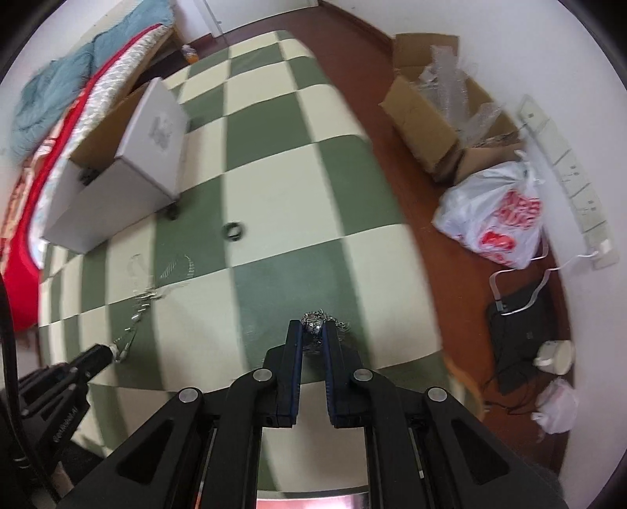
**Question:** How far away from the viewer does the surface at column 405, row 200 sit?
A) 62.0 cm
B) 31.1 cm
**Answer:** A

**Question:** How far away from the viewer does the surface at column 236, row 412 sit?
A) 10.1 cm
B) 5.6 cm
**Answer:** B

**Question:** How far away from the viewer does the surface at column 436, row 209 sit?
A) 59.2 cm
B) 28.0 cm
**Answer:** A

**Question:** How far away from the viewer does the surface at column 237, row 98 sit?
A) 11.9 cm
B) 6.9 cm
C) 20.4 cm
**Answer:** C

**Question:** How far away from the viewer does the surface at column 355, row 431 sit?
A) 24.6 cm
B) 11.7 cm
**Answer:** B

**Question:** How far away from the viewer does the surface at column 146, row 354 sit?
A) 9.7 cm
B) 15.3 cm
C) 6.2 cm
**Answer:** B

